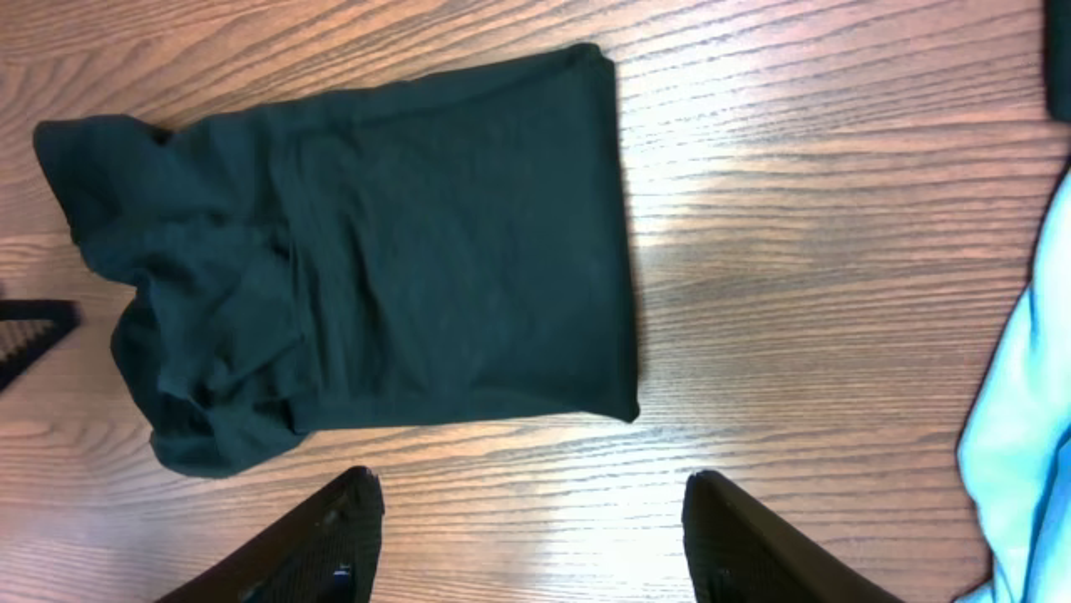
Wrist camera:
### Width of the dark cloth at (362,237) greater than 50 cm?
nope

